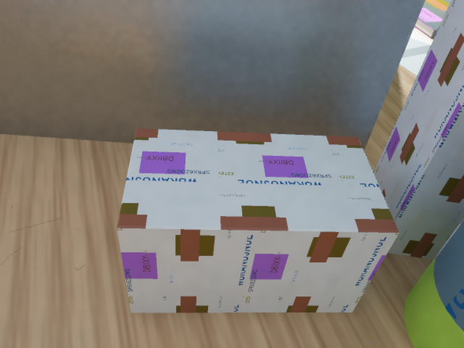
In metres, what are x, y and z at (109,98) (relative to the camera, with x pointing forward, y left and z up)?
(0.293, 0.088, 0.054)

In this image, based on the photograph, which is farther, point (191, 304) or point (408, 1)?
point (408, 1)

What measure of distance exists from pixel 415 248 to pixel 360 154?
8.4cm

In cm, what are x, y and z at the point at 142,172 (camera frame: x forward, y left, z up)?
(19.4, 4.2, 0.1)

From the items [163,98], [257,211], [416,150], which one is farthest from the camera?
[163,98]

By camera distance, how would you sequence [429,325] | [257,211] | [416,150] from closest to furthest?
[257,211], [429,325], [416,150]

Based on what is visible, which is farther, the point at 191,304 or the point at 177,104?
the point at 177,104

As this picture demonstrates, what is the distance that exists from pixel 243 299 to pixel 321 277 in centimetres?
4.3

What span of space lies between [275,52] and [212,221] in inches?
5.53

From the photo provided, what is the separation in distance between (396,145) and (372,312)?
10.4 centimetres

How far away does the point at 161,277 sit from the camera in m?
0.197

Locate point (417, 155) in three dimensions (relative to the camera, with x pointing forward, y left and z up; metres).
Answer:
(0.227, -0.103, 0.010)

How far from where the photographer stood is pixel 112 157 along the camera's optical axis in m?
0.308

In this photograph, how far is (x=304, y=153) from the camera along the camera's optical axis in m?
0.215

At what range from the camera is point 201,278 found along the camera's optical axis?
20.0 centimetres

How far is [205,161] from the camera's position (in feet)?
0.668

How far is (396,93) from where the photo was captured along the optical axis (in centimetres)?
41.2

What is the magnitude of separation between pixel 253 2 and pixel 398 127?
120 millimetres

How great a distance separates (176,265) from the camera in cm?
19.1

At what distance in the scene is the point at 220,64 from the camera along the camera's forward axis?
0.274m

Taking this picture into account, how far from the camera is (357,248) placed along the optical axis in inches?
7.42

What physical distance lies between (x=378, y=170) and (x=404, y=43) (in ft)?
0.283

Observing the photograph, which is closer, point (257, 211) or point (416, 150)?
point (257, 211)
